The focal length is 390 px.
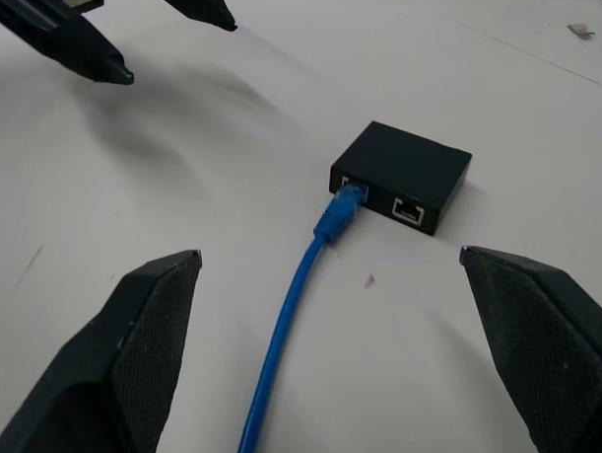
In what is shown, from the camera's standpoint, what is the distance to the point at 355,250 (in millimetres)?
168

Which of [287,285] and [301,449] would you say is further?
[287,285]

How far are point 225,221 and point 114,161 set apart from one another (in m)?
0.080

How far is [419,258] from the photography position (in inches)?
6.48

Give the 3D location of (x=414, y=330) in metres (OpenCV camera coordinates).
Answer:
(0.040, 0.037, 0.140)

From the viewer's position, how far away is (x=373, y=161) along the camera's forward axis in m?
0.181

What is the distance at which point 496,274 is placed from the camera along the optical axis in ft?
0.283

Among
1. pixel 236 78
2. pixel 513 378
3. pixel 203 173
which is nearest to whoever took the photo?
pixel 513 378

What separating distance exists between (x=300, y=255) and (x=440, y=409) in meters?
0.078

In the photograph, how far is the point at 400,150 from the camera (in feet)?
0.609

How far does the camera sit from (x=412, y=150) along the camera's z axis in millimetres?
185

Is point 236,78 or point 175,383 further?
point 236,78

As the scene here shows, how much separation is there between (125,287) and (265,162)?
0.462 ft

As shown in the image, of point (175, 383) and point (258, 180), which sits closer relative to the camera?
point (175, 383)

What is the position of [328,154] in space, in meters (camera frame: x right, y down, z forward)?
(0.015, -0.038, 0.208)

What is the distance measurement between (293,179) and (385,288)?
74mm

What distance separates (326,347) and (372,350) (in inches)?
0.63

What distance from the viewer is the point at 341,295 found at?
0.153 metres

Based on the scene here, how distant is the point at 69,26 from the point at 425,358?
18.8 centimetres

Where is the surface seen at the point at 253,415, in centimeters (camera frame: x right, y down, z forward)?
(-1.5, 5.8, 12.0)

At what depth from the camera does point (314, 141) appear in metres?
0.215

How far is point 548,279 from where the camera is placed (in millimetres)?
73

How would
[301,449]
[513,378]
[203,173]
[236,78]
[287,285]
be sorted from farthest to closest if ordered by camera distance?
[236,78], [203,173], [287,285], [301,449], [513,378]
